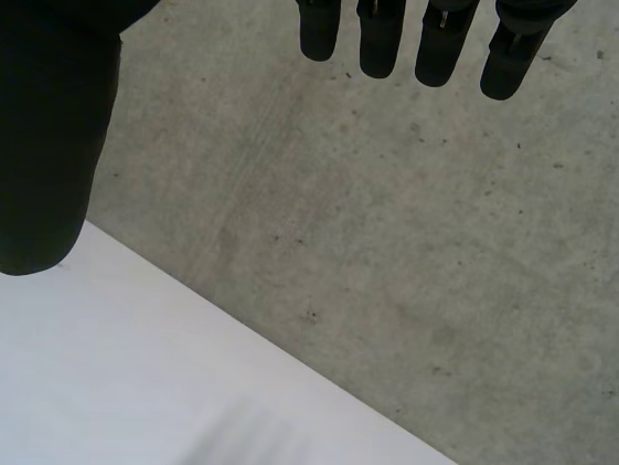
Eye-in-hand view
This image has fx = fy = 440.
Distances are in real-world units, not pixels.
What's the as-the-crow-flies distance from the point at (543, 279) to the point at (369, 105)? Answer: Approximately 35.4 centimeters.
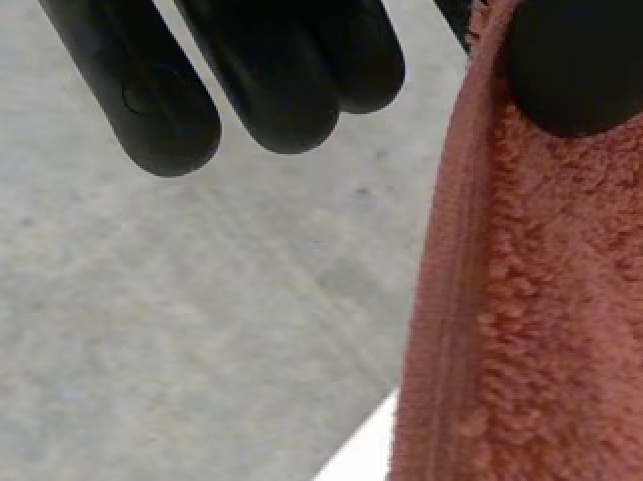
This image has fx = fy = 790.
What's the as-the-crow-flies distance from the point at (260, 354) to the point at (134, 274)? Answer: Approximately 12.6 centimeters.
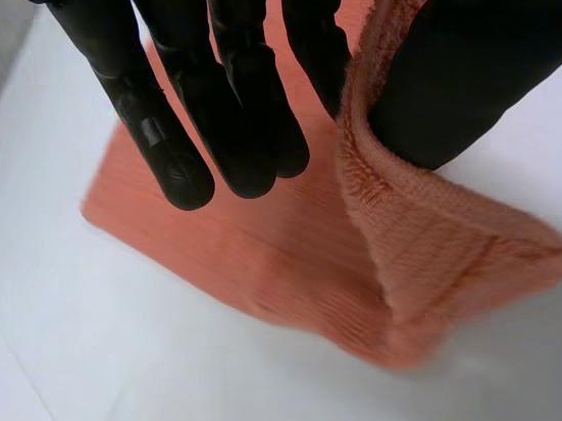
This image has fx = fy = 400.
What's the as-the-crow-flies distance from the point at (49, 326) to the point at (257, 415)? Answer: Approximately 23.5 centimeters.
